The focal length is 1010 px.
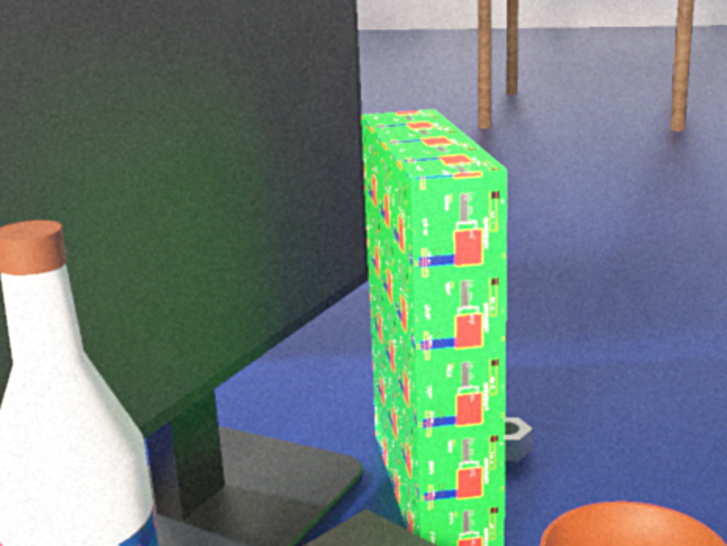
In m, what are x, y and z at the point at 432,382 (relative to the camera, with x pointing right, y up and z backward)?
(0.044, -0.070, -0.644)

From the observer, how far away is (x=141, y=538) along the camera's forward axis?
1.630 ft

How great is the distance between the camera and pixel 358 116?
2.946 ft

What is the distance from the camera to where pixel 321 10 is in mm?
819

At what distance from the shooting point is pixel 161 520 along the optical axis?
0.75m

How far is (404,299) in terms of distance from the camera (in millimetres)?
661

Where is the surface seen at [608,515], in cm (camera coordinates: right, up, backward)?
(17.4, -17.1, -70.8)

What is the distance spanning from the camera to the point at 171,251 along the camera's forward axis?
682 mm

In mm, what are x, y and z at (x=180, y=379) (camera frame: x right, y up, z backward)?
(-129, -75, -708)

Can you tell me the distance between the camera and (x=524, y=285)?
1210mm

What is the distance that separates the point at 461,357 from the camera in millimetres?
641

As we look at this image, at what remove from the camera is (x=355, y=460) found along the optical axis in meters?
0.82
